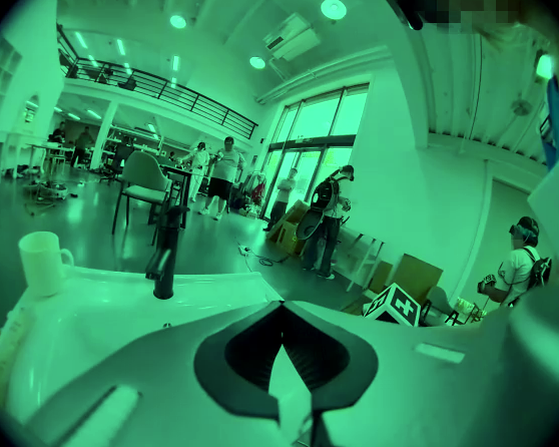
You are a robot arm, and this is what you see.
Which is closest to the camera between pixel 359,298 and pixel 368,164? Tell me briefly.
Pixel 359,298 is nearer the lens.
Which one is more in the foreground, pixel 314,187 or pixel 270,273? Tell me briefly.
The closer one is pixel 270,273.
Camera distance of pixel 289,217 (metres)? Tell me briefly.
Roughly 2.66 m.
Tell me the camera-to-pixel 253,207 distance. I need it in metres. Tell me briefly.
Roughly 4.64 m.
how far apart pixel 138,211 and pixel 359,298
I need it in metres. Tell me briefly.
Straight line: 3.22 m.
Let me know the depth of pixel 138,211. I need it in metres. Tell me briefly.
About 1.70 m.
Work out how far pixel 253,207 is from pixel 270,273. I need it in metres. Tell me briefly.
Straight line: 3.29 m.
